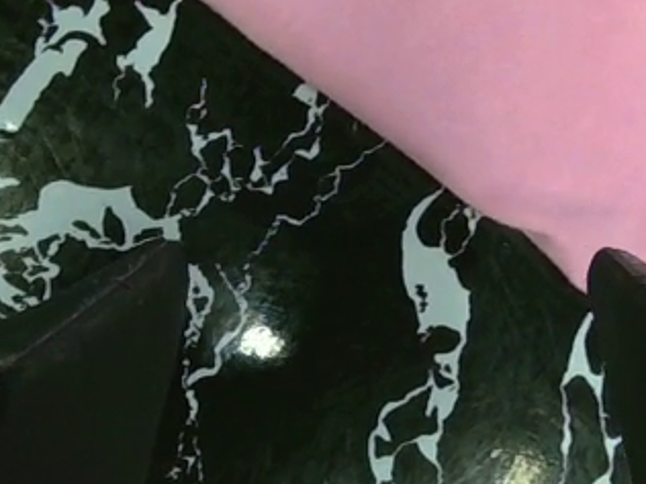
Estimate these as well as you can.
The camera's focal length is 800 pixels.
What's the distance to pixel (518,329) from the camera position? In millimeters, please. approximately 197 millimeters
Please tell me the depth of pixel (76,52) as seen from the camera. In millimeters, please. approximately 171 millimeters
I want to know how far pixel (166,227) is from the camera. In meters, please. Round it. approximately 0.18 meters
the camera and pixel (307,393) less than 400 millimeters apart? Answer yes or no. yes
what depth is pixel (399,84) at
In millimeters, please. approximately 187 millimeters
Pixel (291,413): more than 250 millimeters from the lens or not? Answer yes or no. no
